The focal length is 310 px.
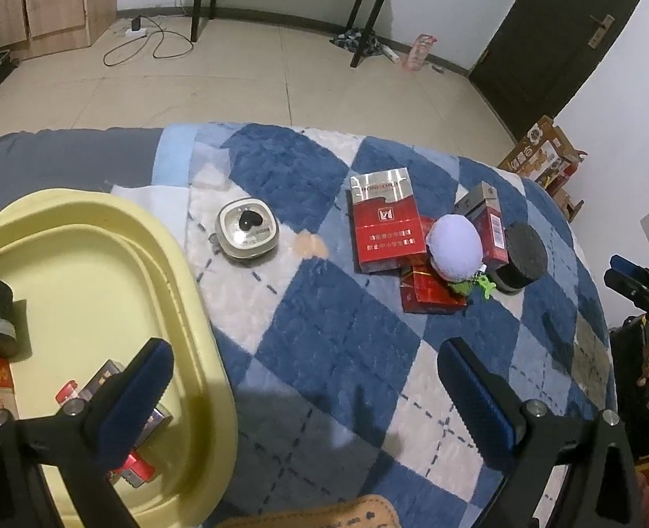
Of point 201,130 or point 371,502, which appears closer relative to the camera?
point 371,502

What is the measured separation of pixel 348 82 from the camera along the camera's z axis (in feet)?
3.942

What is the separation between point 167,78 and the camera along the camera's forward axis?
90.4 centimetres

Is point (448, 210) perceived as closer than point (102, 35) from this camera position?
Yes

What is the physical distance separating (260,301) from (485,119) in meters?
1.844

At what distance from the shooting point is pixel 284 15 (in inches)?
51.07

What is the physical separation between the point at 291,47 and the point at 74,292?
1.485m

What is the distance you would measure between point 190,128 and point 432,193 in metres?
0.254

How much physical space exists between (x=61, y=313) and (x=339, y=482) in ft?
0.759

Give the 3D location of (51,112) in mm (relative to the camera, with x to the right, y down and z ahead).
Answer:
(-949, -532, 688)

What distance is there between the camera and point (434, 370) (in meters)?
0.237

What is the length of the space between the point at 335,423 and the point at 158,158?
25.3 cm

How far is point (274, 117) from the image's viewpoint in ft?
3.136

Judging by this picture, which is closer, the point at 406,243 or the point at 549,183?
the point at 406,243

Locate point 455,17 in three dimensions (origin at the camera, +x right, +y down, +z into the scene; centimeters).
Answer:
(82.5, -146.5, 134.1)

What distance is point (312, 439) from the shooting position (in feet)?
0.633

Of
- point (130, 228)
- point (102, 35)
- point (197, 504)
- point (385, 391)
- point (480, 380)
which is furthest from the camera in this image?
point (102, 35)

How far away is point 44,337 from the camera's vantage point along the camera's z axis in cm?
15.1

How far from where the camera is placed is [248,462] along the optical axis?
17.5 cm

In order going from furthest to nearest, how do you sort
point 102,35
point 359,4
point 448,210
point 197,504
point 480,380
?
point 359,4, point 102,35, point 448,210, point 197,504, point 480,380

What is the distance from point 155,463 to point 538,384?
34.6cm

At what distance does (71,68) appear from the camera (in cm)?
79.0

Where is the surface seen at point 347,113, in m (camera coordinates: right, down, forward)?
(0.092, -0.562, 1.087)
